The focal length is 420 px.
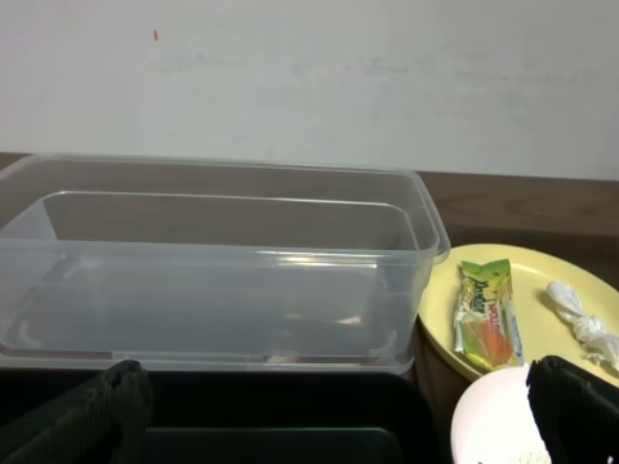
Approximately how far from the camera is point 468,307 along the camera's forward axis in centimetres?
34.7

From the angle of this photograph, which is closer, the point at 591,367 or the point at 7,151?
the point at 591,367

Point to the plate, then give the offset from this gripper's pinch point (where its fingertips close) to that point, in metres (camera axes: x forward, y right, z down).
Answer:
[540, 316], offset (0.249, 0.193, 0.038)

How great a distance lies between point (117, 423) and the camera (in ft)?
0.286

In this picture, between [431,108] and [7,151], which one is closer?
[431,108]

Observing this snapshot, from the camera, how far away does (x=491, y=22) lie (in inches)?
19.86

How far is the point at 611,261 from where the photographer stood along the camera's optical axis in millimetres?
420

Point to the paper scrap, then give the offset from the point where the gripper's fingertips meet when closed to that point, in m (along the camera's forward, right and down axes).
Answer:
(592,328), offset (0.216, 0.216, 0.041)

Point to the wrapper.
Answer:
(485, 309)

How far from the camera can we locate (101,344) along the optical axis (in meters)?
0.304

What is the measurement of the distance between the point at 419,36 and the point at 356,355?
0.414 meters

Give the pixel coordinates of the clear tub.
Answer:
(181, 259)

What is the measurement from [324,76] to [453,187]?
9.01 inches

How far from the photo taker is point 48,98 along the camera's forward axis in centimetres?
58.2

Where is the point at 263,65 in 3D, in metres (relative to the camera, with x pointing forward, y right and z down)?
(0.544, -0.058, -0.215)

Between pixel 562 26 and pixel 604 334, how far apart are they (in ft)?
1.322

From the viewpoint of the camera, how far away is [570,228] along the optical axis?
475mm

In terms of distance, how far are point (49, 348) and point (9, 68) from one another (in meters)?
0.439

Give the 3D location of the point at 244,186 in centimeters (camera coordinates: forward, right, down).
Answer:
(36.7, -5.5, -4.0)

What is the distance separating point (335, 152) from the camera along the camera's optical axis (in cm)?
60.1

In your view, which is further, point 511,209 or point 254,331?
point 511,209
